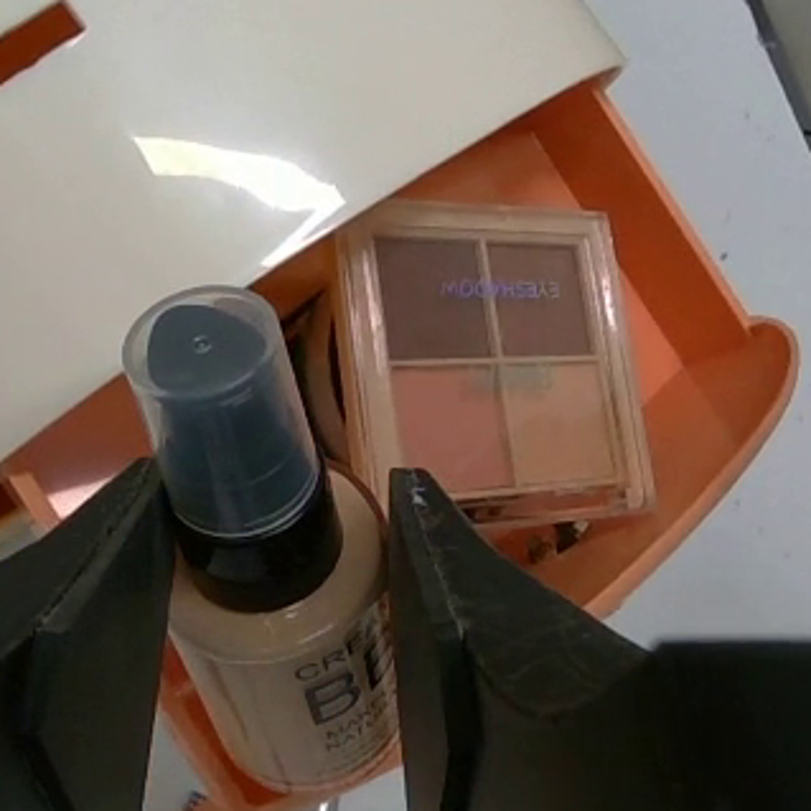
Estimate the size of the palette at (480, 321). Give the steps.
Real size ≈ 6.7 cm
Endpoints: (464, 204), (508, 521)
Size in the image = √((508 − 464)² + (521 − 204)²) = 320 px
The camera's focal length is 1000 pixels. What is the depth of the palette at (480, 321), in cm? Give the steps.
Distance = focal length × real size ÷ size in the image = 1000 × 6.7 ÷ 320 = 20.9 cm
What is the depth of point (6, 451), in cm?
18.0
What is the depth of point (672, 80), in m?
0.582
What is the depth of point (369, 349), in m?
0.195
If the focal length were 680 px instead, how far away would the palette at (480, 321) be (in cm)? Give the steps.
Distance = focal length × real size ÷ size in the image = 680 × 6.7 ÷ 320 = 14.2 cm
